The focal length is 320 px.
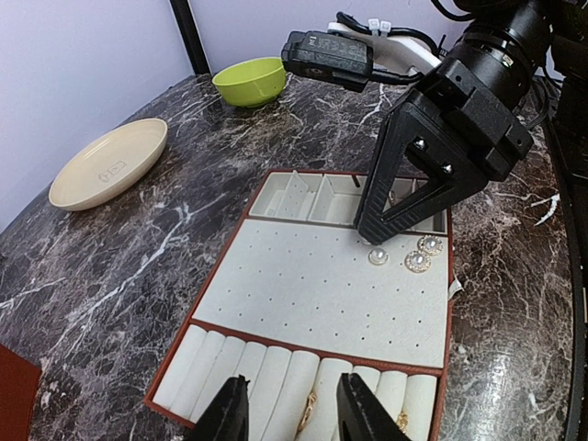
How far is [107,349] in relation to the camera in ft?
0.67

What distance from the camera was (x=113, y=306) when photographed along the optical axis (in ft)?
0.76

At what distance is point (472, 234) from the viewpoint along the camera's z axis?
210 millimetres

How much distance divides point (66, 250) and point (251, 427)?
29.9cm

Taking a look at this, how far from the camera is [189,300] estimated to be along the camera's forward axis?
223mm

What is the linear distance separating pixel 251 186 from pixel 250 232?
89 millimetres

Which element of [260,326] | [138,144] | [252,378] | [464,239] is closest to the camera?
[252,378]

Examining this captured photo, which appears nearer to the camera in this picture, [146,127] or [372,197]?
[372,197]

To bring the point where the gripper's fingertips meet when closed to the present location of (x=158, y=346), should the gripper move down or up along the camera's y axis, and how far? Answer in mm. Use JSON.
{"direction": "down", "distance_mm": 34}

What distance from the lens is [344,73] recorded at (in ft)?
0.54

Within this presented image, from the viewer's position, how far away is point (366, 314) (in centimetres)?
16.3

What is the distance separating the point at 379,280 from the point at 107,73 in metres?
0.65

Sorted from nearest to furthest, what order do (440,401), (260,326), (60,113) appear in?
1. (440,401)
2. (260,326)
3. (60,113)

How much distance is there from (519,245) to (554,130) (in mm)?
208

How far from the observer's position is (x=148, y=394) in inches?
5.99

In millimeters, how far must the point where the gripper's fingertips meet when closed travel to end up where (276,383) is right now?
60

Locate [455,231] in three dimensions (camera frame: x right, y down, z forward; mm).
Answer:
(128, 7, 216)

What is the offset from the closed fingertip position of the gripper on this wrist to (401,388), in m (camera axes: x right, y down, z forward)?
(0.053, 0.026, 0.039)

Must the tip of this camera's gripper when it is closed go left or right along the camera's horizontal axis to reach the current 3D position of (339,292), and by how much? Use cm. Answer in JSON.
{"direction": "right", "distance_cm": 2.8}

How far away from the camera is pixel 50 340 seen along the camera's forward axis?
21.6cm

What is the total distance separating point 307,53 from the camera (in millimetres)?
160

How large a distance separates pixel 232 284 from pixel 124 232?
0.561 feet

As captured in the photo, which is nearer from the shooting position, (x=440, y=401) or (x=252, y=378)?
(x=440, y=401)

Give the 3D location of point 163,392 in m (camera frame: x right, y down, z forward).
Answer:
(-0.070, 0.097, 0.153)

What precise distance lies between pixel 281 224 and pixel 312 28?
0.51m

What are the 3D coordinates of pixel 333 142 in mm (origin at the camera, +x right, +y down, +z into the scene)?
(52, -86, 331)

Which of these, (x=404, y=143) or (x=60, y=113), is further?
(x=60, y=113)
